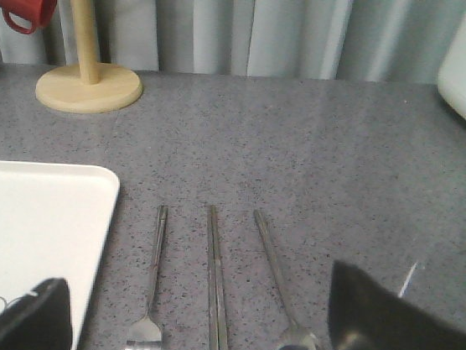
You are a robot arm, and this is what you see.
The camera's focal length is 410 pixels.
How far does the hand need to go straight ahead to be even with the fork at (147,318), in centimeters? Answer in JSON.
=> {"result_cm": 15.3}
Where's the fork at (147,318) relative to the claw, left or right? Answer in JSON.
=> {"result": "left"}
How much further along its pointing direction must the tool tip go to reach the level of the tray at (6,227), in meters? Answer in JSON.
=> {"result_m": 0.241}
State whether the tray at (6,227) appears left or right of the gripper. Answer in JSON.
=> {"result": "left"}
